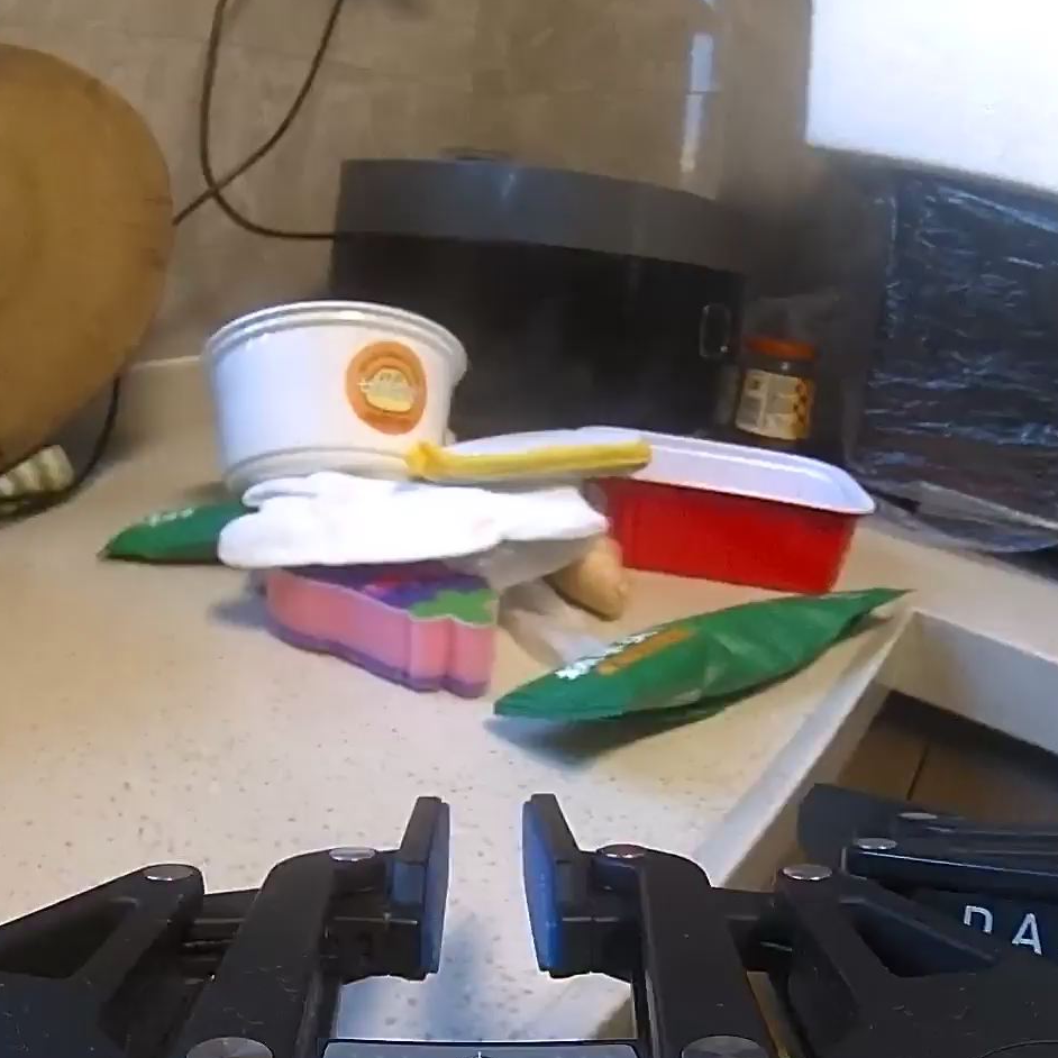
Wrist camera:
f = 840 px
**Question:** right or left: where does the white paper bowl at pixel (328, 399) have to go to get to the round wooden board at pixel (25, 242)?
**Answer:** left

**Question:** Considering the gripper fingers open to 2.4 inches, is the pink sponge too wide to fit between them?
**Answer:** no

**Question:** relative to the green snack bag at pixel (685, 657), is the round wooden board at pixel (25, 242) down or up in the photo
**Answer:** up

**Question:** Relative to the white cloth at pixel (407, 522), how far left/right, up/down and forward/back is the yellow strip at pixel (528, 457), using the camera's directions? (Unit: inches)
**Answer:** right by 1.9 inches / up by 1.1 inches / forward by 0.4 inches

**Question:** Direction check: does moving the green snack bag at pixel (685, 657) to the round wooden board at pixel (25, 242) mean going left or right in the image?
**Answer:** left

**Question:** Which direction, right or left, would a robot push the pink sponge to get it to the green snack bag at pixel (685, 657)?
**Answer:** right

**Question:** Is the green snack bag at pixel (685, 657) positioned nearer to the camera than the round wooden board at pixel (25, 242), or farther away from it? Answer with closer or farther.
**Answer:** closer

